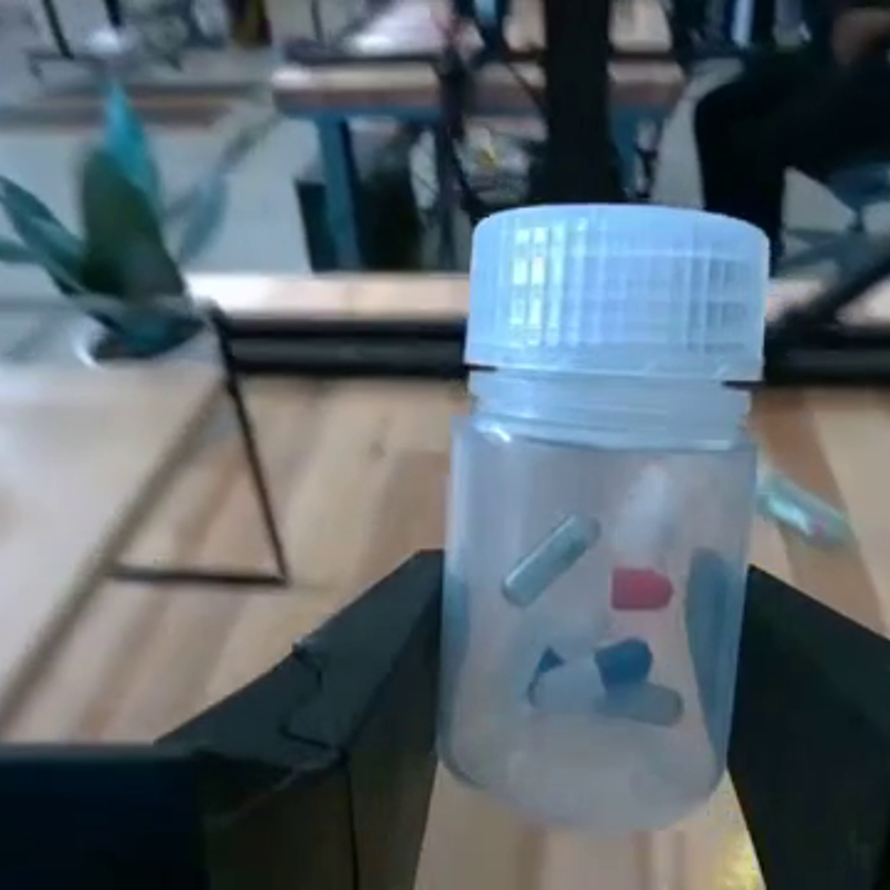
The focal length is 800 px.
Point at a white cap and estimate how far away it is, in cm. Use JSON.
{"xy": [616, 288], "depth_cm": 8.1}
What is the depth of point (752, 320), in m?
0.086
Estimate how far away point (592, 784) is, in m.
0.086
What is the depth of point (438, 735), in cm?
8.9
